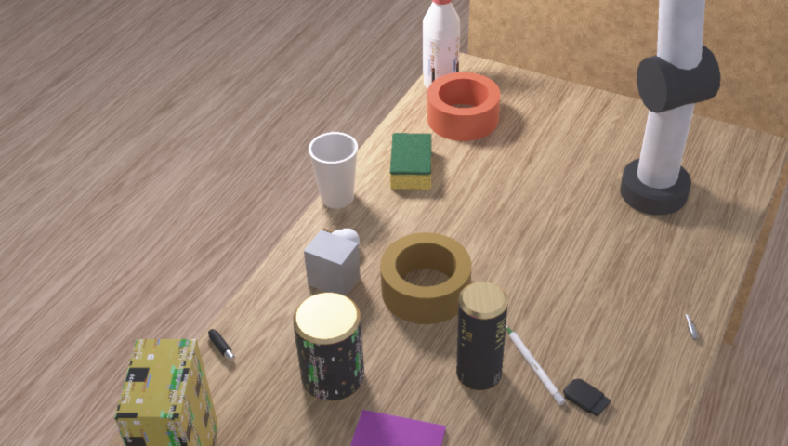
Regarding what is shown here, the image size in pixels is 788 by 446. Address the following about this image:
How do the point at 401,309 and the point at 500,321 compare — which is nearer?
the point at 500,321

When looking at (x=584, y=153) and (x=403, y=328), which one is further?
(x=584, y=153)

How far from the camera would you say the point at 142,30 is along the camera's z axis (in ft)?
9.30

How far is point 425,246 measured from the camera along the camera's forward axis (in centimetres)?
123.9

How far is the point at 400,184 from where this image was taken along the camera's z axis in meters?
1.37

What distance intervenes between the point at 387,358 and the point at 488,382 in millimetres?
128

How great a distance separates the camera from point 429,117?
1472 mm

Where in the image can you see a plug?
(586, 397)

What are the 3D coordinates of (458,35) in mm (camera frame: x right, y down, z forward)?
(99, -288, 1497)

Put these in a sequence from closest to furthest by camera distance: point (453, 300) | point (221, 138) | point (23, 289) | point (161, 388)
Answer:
point (161, 388)
point (453, 300)
point (23, 289)
point (221, 138)

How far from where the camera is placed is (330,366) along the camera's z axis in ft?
3.51

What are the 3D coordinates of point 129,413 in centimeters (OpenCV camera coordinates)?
(-25.3, 18.3, 93.3)

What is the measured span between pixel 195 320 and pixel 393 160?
0.81 m

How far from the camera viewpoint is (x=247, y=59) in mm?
2709

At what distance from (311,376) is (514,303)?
284 millimetres

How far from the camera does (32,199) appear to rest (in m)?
2.30

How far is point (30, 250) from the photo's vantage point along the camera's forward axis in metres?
2.18

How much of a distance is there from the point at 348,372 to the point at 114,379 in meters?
0.97
